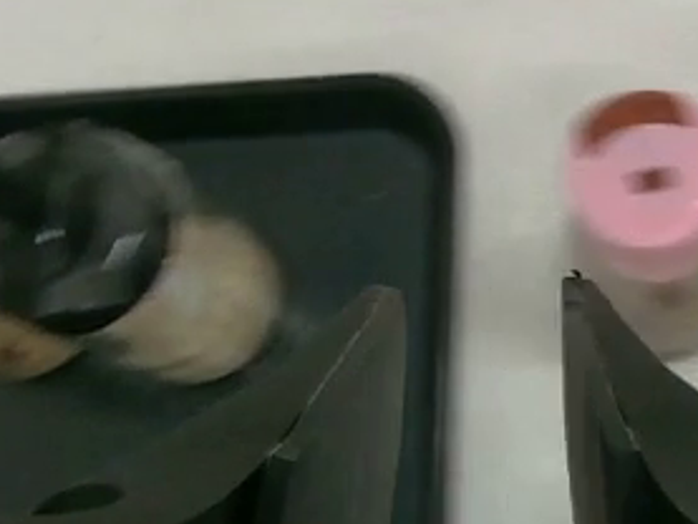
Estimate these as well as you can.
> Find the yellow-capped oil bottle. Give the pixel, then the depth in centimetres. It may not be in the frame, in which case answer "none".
none
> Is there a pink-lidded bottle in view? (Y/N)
Y
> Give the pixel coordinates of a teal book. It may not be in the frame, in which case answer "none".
none
